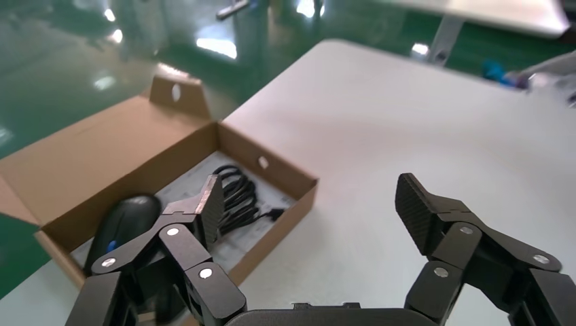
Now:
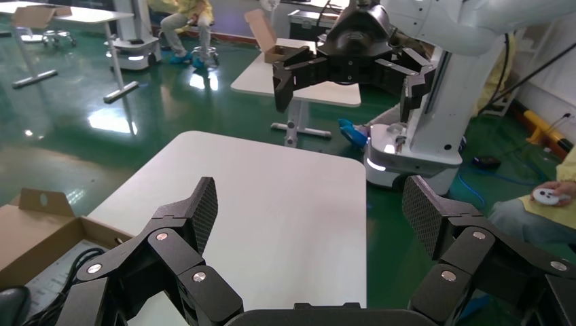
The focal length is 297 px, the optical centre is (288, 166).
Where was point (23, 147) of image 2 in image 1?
[143, 59]
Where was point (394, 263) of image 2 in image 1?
hidden
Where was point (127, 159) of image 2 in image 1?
[233, 81]
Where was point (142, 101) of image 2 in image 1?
[250, 23]
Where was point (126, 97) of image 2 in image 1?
[236, 16]
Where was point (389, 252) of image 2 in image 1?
hidden
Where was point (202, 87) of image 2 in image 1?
[309, 15]
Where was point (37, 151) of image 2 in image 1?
[154, 65]
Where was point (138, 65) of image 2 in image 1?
out of view
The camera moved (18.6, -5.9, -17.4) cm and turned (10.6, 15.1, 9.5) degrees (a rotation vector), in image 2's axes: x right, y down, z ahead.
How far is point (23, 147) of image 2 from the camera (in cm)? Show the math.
In image 1: (143, 59)
Lens distortion: small
With the camera's turn undone = (143, 59) rotated by (-10.6, -15.1, -9.5) degrees = (24, 139)
Disparity in y = 139 - 147 = -8 px, too small to triangulate
Depth by eye ~ 220.6 cm
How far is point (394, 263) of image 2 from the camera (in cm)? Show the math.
In image 1: hidden, so can't triangulate
Depth by eye ~ 164.4 cm
